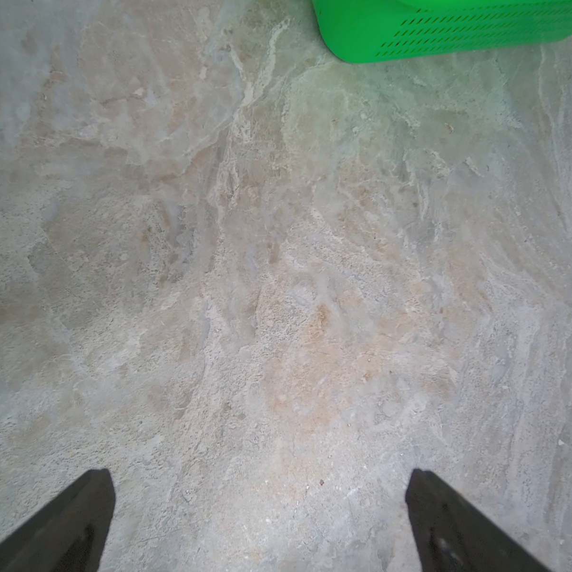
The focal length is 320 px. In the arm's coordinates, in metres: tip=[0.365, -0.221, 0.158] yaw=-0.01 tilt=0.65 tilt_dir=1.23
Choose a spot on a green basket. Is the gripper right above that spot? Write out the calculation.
Green basket: pixel (370, 30)
Where the gripper would land: (217, 396)
Offset right in the picture ≈ 0.115 m
Offset up in the picture ≈ 0.270 m
Picture right, in the arm's axes = (cos(yaw), sin(yaw)) = (cos(-0.01), sin(-0.01)) = (1.000, -0.010)
Picture up, in the arm's axes = (-sin(yaw), cos(yaw)) = (0.010, 1.000)
Move = offset right × picture right + offset up × picture up = 0.115 × (1.000, -0.010) + 0.270 × (0.010, 1.000) = (0.118, 0.269) m
New position = tip + move = (0.365, -0.221) + (0.118, 0.269) = (0.483, 0.048) m
Distance to move = √(0.118² + 0.269²) = 0.294 m
Lined up (within 0.02 m)? 0.294 ≥ 0.02, so no
